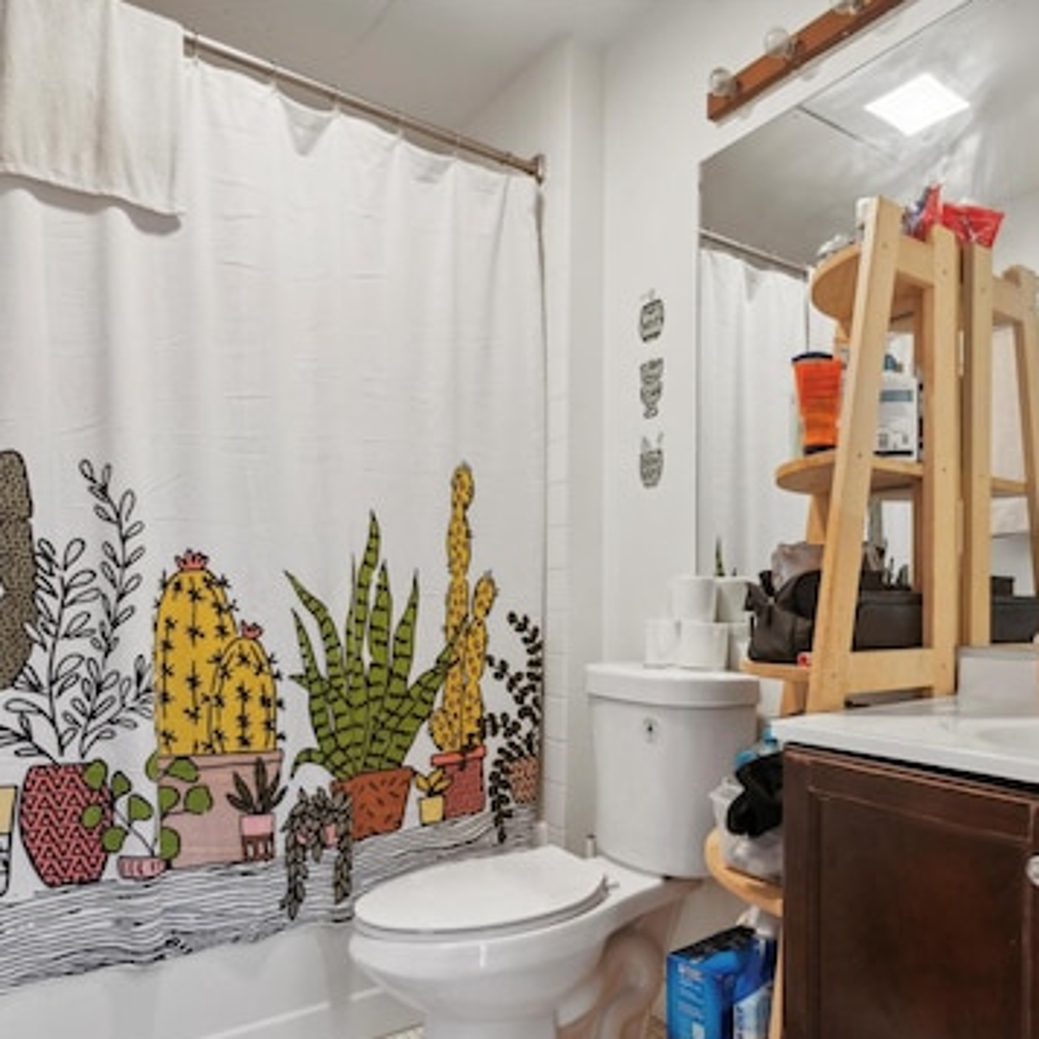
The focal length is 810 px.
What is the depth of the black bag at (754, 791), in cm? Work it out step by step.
Endpoints: (756, 754), (754, 838)
True size ≈ 12.2 cm
Size in the image = √((756 - 754)² + (838 - 754)²) = 84 px
Depth = focal length × true size / size in the image = 810 × 12.2 / 84 = 117.6 cm
